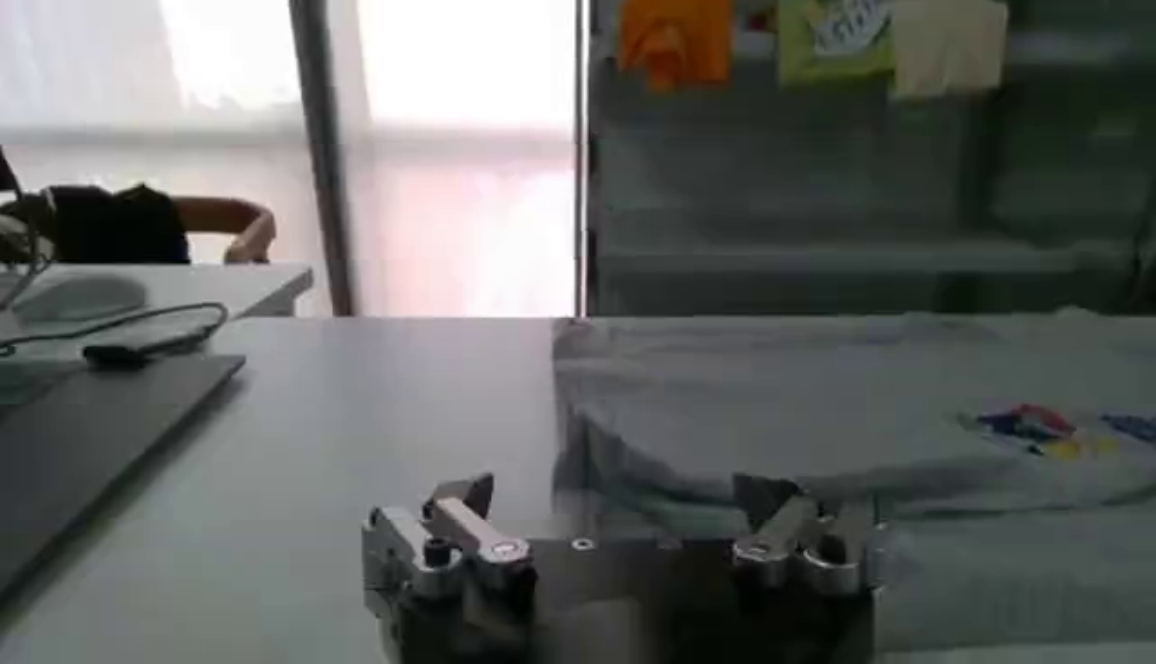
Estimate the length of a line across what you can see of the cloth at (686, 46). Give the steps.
Actual size ≈ 17.9 cm
Edge pixels: (620, 46), (730, 46)
Apparent size = 730 - 620 = 110 px
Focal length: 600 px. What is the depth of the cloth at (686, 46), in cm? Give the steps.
Distance from the camera = focal length * actual size / apparent size = 600 * 17.9 / 110 = 97.6 cm
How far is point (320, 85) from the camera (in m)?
1.54
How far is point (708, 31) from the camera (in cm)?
95.7
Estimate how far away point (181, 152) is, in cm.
161.5
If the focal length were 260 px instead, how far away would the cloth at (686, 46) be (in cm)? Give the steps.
Distance from the camera = focal length * actual size / apparent size = 260 * 17.9 / 110 = 42.3 cm
